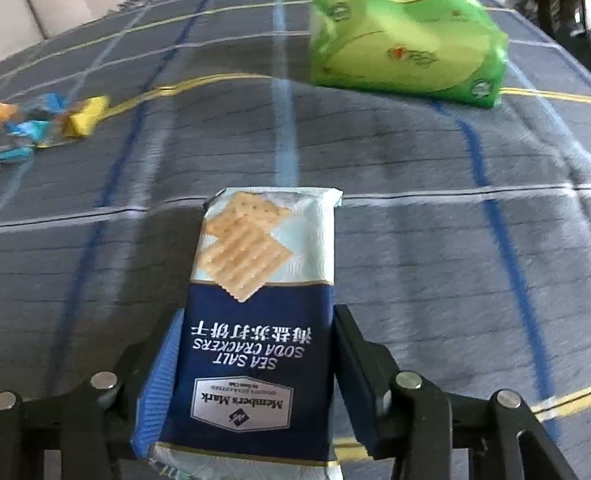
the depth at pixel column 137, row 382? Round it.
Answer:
8 centimetres
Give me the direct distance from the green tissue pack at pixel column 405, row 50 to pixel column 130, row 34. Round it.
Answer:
35 centimetres
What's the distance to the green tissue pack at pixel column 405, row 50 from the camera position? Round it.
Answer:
19 centimetres
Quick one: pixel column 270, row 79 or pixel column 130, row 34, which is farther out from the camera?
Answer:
pixel column 130, row 34
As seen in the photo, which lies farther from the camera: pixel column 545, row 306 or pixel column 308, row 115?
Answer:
pixel column 308, row 115
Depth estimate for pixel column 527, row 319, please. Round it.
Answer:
13 centimetres
